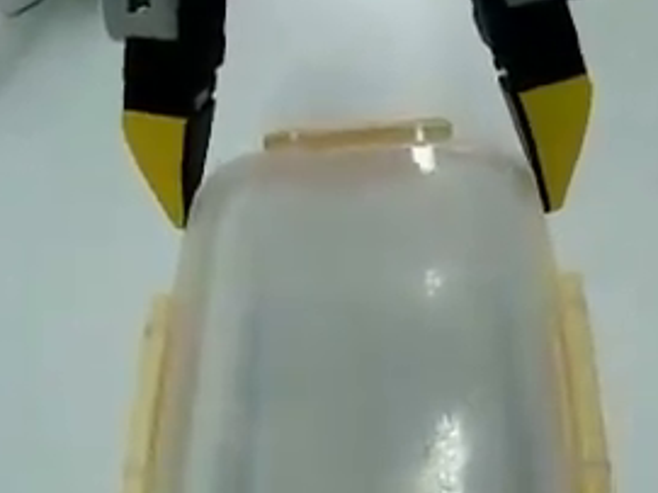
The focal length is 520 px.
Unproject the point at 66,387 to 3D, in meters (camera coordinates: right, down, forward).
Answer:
(-0.128, 0.062, 0.217)

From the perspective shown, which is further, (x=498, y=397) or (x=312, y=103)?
(x=312, y=103)

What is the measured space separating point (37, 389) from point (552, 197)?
0.789ft

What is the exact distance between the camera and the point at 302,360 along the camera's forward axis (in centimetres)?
16.3

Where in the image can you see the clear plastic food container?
(362, 438)

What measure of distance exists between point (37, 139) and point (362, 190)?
11.61 inches

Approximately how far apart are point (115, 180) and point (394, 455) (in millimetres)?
235

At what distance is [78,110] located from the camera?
0.355m

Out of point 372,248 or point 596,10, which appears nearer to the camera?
point 372,248

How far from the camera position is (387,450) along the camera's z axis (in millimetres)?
145

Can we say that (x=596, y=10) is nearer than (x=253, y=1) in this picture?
Yes

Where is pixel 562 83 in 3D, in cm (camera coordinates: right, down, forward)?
(5.7, -4.4, 11.7)

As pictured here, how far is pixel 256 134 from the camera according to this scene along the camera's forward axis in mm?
286

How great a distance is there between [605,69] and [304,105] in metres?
0.188

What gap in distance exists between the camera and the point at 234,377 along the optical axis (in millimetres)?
162

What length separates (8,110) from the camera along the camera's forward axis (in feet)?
1.306

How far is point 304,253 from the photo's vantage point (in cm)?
18.1

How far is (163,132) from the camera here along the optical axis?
0.140m
